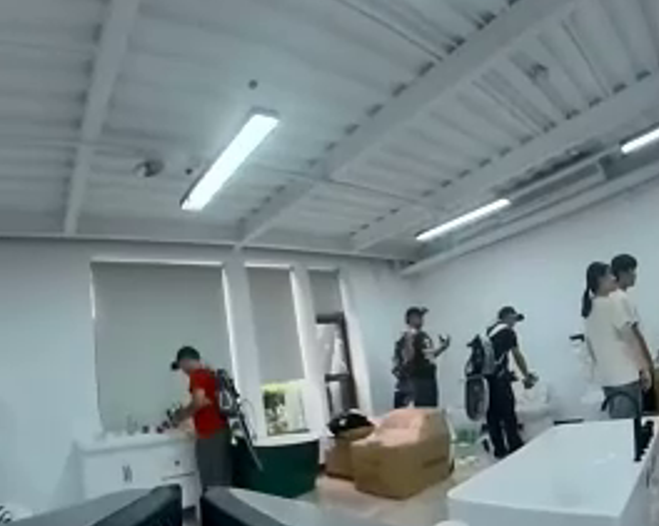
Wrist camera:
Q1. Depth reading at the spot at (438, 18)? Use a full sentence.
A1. In this image, the depth of the spot at (438, 18) is roughly 2.03 m.

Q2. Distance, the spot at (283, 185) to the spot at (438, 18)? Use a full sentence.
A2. From the spot at (283, 185) to the spot at (438, 18) it is 1.89 m.

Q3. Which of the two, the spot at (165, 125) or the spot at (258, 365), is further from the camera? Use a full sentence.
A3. From the camera's viewpoint, the farther of the spot at (165, 125) and the spot at (258, 365) is the spot at (258, 365).

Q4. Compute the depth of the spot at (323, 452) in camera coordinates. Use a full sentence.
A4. From where the picture was taken, the spot at (323, 452) is about 3.80 m away.

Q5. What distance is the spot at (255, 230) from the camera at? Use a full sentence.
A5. The photo places the spot at (255, 230) at a depth of 3.80 m.

